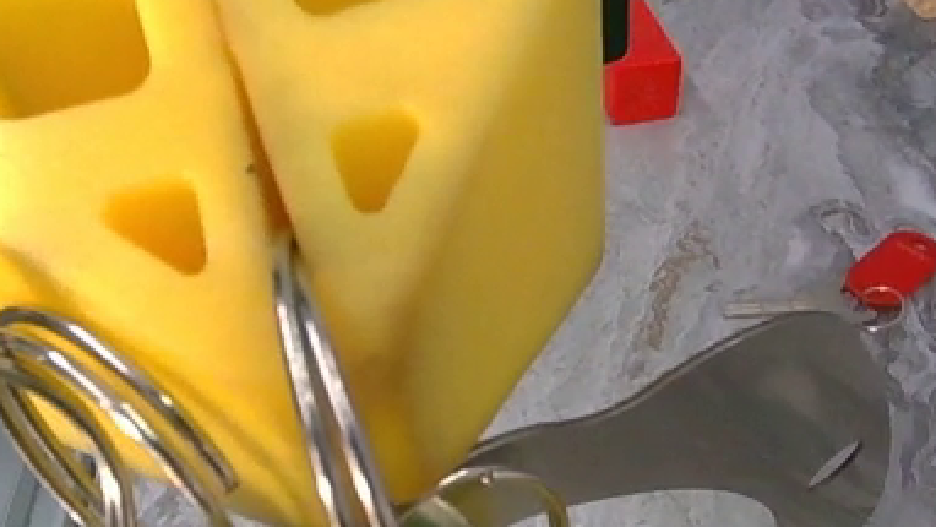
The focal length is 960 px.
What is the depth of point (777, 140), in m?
0.412
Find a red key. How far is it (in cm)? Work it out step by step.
Location: (890, 275)
Edge pixels: (875, 248), (915, 291)
Size in pixels = sqrt((915 - 875)^2 + (291 - 248)^2) = 59 px
Real size ≈ 2.2 cm
Distance from the camera = focal length * real size / size in pixels = 960 * 2.2 / 59 = 35.8 cm
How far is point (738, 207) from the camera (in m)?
0.383
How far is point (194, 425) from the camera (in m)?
0.054
